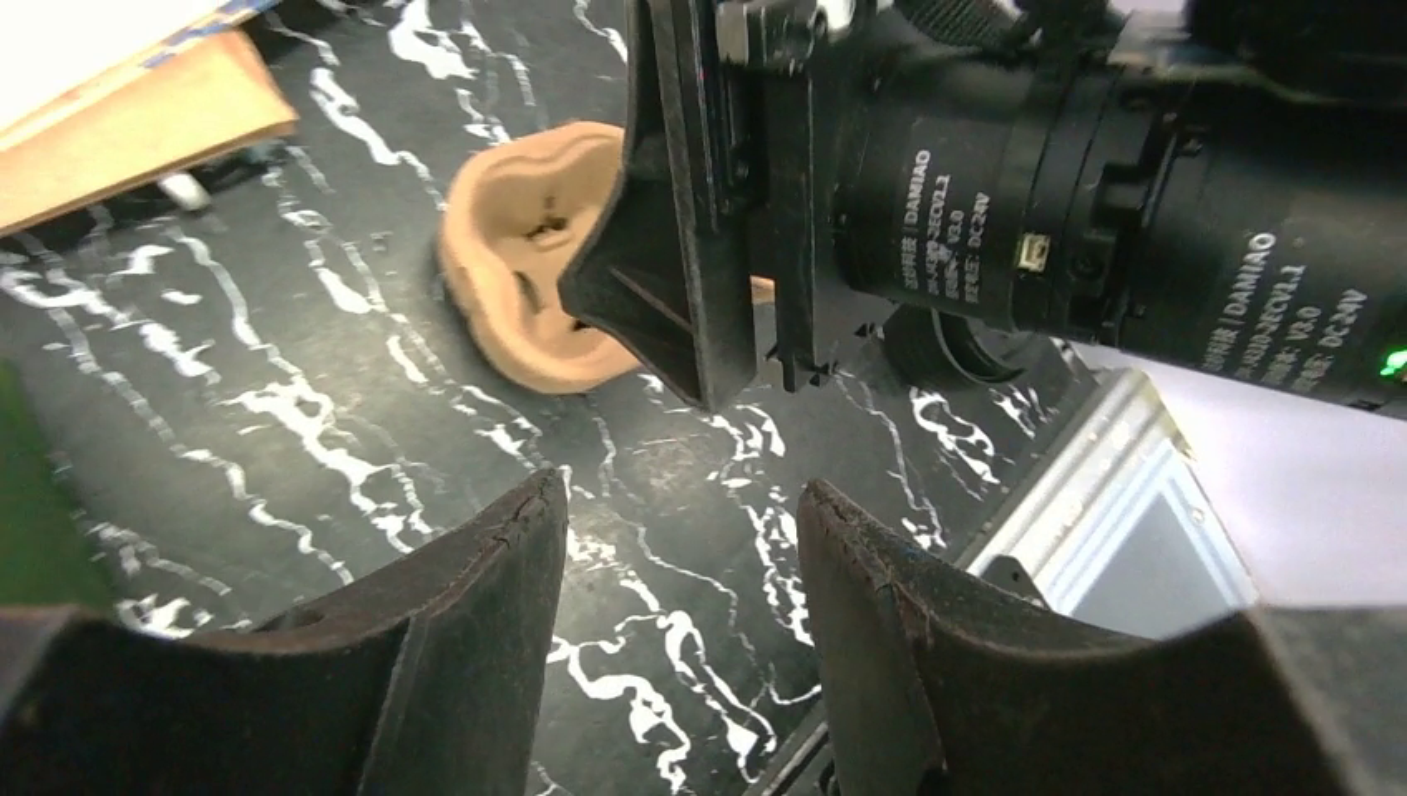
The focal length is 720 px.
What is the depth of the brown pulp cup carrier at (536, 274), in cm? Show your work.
Real size: about 10.6 cm
Edge pixels: (527, 136), (544, 391)
Apparent size = sqrt((544 - 527)^2 + (391 - 136)^2) = 256 px
Distance = focal length * real size / apparent size = 720 * 10.6 / 256 = 29.8 cm
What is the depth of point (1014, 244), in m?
0.13
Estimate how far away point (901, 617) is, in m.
0.08
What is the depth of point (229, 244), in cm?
31.5
